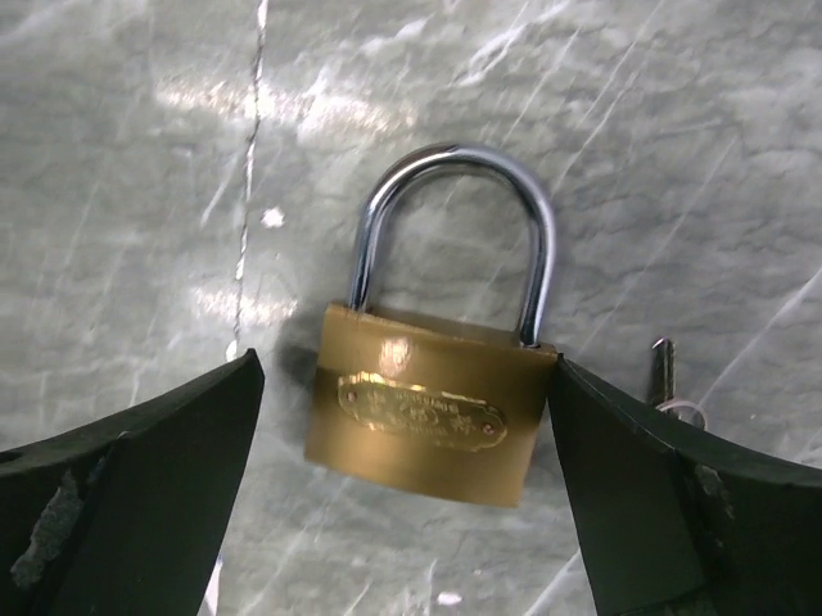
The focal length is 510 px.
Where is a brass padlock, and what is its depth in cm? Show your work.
Position in the image: (429, 403)
Edges: (402, 488), (489, 147)
Apparent span = sqrt((489 - 402)^2 + (488 - 147)^2) = 352 px
True span: about 9.9 cm
Distance from the camera = focal length * true span / apparent span = 510 * 9.9 / 352 = 14.3 cm
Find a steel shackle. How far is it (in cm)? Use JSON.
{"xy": [441, 159], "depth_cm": 14.2}
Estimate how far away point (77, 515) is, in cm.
7.0
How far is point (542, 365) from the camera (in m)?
0.139
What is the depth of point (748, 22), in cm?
12.7
